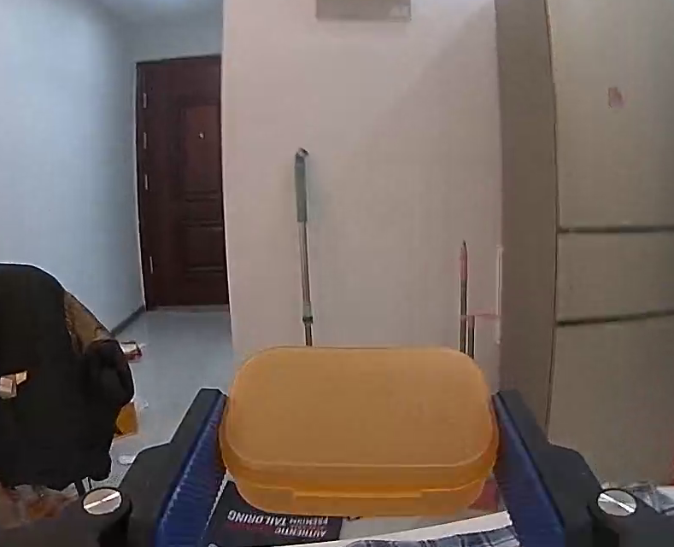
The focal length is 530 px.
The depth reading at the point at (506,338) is 1.77 metres.
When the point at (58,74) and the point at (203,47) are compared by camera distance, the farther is the point at (203,47).
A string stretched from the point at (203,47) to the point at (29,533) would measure 4.58 metres.
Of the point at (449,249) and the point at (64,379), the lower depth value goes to the point at (64,379).
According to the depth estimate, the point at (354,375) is 0.12 metres from the camera.
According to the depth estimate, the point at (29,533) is 0.07 metres from the camera.
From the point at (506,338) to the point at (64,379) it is 1.43 metres.
